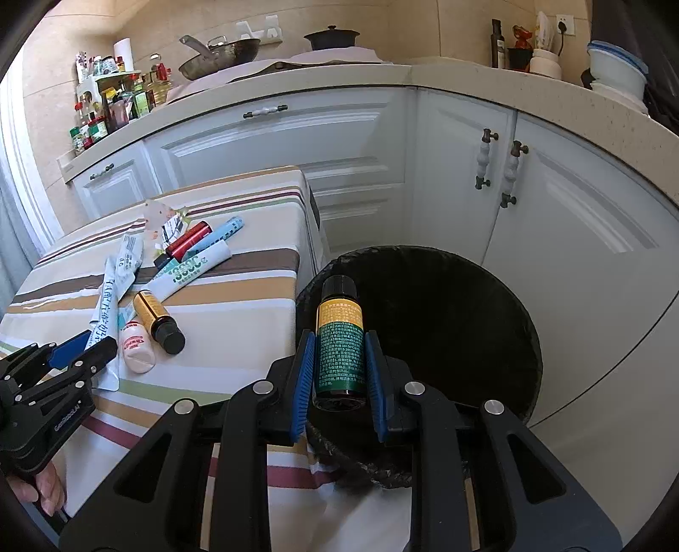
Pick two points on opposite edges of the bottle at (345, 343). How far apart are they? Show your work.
Real size: about 2.0 cm
Endpoints: (316, 343), (363, 343)
Apparent size = 363 - 316 = 47 px
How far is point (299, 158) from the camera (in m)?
0.68
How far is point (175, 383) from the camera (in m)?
0.14
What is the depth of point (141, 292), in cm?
17.3
